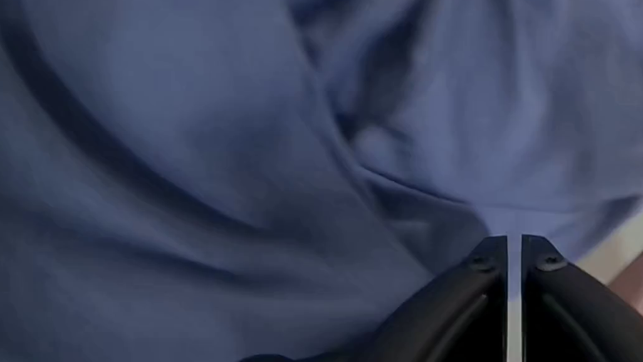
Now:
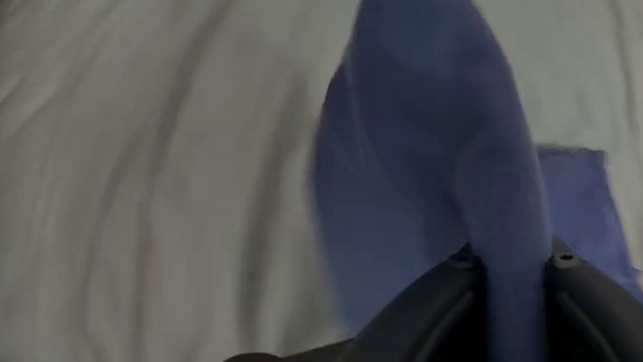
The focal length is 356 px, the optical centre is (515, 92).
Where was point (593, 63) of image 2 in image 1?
out of view
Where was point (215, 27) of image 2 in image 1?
out of view
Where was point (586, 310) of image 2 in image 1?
on the gripper
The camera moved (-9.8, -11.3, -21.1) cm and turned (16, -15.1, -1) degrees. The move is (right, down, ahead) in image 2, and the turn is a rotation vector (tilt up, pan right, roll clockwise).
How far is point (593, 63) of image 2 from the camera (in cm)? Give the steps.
In image 1: out of view, so can't triangulate
Depth by eye ~ 47.0 cm
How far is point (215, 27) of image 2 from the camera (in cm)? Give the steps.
In image 1: out of view, so can't triangulate
Depth by eye ~ 24.2 cm
